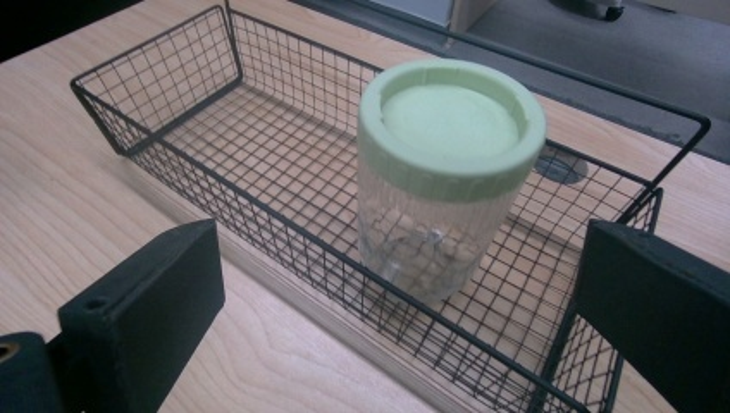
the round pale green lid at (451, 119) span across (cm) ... 7.3
